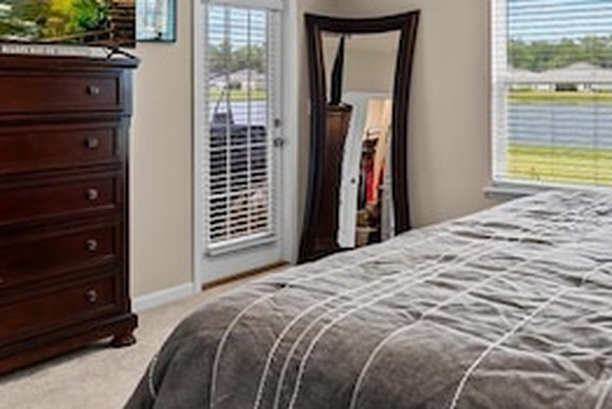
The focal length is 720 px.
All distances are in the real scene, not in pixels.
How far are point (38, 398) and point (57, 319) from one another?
0.41 m

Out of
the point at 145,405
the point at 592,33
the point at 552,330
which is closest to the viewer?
the point at 552,330

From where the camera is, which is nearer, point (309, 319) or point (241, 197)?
point (309, 319)

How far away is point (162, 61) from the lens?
4422mm

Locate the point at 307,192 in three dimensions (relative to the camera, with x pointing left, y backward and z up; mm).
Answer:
(-29, -5399, 103)

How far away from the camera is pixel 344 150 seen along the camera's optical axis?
520 cm

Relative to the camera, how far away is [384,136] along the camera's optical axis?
511cm

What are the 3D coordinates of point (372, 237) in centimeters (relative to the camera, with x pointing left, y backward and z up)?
(-50, -523, -22)

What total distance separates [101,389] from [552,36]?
10.4 ft

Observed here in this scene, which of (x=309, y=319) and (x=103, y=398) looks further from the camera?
(x=103, y=398)

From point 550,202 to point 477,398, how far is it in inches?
71.6

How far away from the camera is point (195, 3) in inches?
177

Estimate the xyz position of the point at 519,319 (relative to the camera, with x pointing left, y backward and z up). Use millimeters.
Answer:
(-436, -1458, -229)

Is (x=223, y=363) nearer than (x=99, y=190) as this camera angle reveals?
Yes

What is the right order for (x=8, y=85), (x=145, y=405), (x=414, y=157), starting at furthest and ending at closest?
(x=414, y=157) → (x=8, y=85) → (x=145, y=405)

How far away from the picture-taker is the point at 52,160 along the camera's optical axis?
3.52 m

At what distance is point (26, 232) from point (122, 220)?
0.50m

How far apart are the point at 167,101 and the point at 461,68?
192 centimetres

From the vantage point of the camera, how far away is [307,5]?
5.21 metres

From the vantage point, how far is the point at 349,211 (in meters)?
5.19

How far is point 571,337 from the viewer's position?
1341 mm

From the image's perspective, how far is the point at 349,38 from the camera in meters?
5.22

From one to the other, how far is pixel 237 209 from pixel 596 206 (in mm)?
2834
